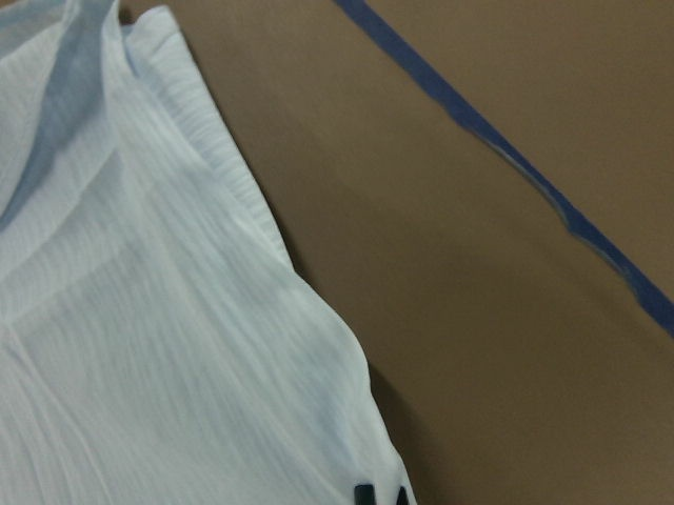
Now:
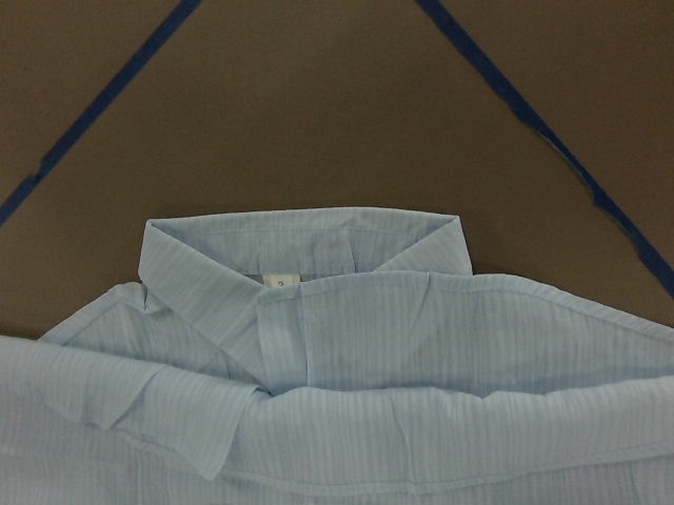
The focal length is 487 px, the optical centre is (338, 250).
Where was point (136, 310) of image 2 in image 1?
out of view
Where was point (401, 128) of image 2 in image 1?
[308, 142]
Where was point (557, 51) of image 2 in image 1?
[501, 38]
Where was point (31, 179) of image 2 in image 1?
out of view
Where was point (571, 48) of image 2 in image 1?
[518, 35]
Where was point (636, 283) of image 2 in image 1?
[641, 341]
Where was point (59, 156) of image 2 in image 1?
out of view
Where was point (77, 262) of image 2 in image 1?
out of view
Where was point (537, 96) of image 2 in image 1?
[481, 94]
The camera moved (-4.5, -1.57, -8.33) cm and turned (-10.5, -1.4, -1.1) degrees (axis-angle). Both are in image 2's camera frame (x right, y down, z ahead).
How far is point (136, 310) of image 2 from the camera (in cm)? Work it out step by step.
Match in image 1: out of view, so can't triangulate
Estimated depth ≈ 33.0 cm
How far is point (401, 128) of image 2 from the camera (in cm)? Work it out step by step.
Match in image 1: (308, 142)
Lens distortion: small
With the camera's turn undone = (308, 142) rotated by (10.5, 1.4, 1.1) degrees = (322, 43)
Parallax in y = 43 - 128 = -85 px
Pixels from centre = 43 - 250 = -207 px
Depth = (focal length · move down - pixels from centre · move ahead) / parallax = (487 · (-1.57) - (-207) · (-8.33)) / (-85) = (-764.59 - 1724.31) / (-85) = -2488.9 / (-85) = 29.3 cm
